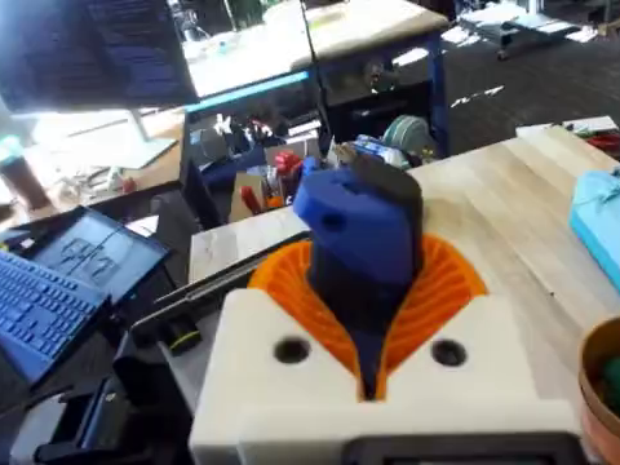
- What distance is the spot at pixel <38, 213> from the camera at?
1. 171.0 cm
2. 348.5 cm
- 1
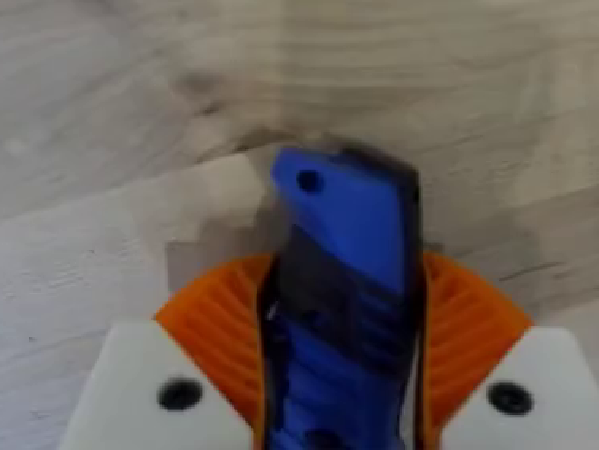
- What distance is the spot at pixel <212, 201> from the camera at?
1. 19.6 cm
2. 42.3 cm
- 1
